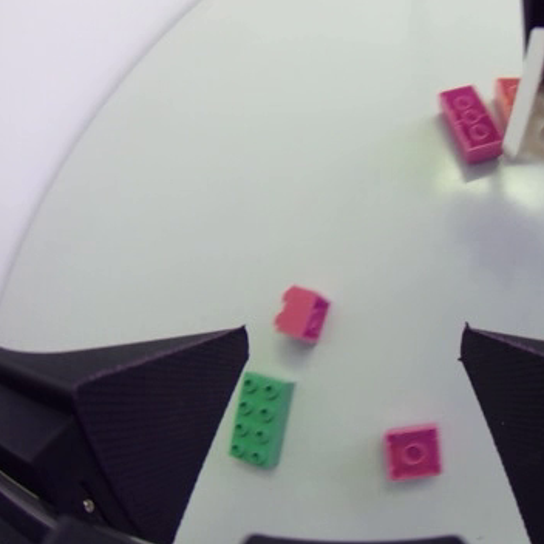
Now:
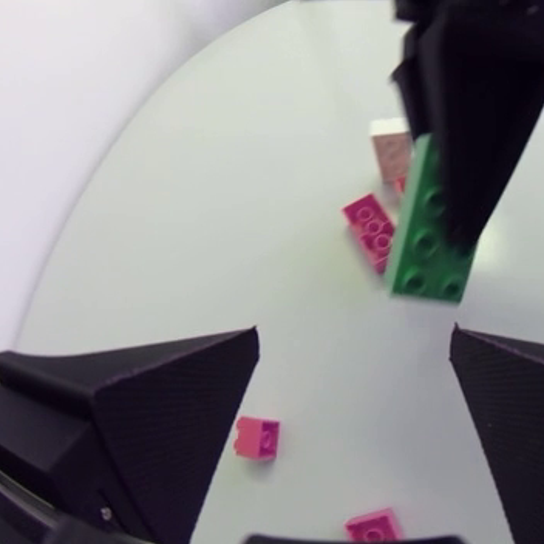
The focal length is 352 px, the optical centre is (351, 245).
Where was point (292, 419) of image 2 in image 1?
[342, 306]
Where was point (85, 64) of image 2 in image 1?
out of view
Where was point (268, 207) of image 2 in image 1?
[353, 83]
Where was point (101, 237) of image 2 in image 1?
[155, 98]
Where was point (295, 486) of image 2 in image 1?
[333, 380]
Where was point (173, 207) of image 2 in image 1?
[244, 73]
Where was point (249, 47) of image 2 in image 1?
out of view
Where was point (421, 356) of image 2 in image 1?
[499, 257]
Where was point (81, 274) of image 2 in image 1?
[126, 134]
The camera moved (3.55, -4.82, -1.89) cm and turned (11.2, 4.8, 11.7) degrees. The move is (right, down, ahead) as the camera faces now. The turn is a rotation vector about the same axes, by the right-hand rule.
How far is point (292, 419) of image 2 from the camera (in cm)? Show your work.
In image 1: (342, 306)
Lens distortion: too large to triangulate
Estimated depth ≈ 24.7 cm
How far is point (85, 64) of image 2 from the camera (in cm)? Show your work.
In image 1: out of view, so can't triangulate
Estimated depth ≈ 43.4 cm
